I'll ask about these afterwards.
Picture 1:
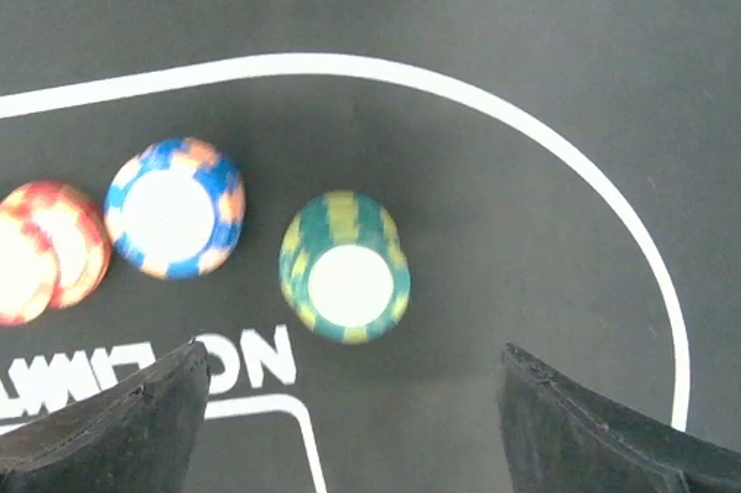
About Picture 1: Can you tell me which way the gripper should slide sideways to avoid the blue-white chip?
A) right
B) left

A) right

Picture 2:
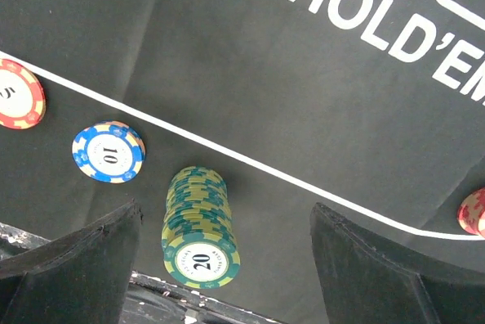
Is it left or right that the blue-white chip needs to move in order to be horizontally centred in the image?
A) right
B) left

A) right

